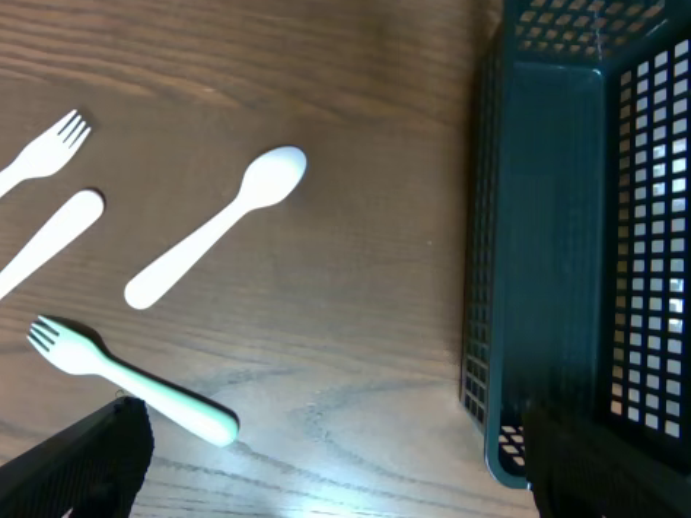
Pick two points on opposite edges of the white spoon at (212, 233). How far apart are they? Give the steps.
Actual size: about 15.9 cm
Edges: (136, 307), (300, 149)
Size in the image = sqrt((300 - 136)^2 + (307 - 149)^2) = 228 px
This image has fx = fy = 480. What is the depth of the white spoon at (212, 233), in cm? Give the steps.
Distance from the camera = focal length * actual size / size in the image = 480 * 15.9 / 228 = 33.5 cm
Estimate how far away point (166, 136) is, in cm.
33.6
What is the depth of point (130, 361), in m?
0.328
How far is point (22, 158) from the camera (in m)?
0.326
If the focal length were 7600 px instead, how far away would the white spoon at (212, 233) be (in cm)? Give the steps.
Distance from the camera = focal length * actual size / size in the image = 7600 * 15.9 / 228 = 530.0 cm
